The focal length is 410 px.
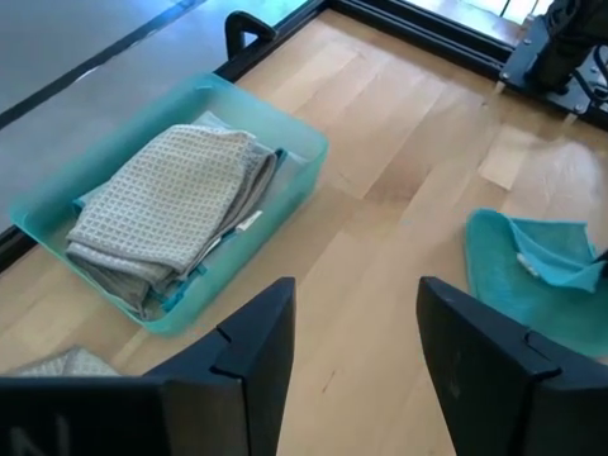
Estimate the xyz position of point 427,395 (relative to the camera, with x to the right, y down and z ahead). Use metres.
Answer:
(0.111, 0.150, 0.360)

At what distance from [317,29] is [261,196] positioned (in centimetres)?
35.9

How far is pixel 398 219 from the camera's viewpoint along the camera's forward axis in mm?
460

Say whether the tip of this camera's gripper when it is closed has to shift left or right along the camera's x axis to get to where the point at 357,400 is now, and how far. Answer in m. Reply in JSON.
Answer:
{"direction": "right", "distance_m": 0.033}

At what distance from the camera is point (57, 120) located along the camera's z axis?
1627 millimetres

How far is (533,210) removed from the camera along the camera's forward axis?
1.567ft

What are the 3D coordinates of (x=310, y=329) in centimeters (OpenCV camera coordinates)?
(0.7, 9.6, 38.7)

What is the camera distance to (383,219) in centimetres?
45.9

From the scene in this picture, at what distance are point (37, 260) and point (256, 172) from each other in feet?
0.76

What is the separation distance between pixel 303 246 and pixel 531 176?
30.8 cm

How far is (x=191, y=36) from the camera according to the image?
1959 mm

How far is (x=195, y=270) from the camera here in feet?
1.24

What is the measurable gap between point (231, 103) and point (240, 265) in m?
0.20

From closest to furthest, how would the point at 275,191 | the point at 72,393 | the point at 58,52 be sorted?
1. the point at 72,393
2. the point at 275,191
3. the point at 58,52

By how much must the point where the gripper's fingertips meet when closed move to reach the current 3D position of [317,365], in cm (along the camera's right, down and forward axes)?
(-0.2, 10.5, 26.1)

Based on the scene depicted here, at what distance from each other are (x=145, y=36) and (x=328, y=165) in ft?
6.00

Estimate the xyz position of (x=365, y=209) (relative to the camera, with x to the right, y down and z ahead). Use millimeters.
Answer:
(70, -21, 466)

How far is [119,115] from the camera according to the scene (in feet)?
5.44

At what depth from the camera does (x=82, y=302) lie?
1.275 feet

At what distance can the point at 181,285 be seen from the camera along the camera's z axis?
1.226 feet

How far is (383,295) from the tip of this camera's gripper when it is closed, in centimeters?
31.2

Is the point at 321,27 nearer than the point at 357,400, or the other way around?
the point at 357,400

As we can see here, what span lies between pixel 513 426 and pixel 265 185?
37.8 cm

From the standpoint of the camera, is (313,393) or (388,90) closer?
(313,393)

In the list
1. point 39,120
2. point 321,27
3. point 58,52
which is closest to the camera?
point 321,27

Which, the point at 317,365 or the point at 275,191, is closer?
the point at 317,365

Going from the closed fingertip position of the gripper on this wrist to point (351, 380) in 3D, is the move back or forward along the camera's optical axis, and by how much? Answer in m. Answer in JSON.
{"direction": "forward", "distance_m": 0.255}
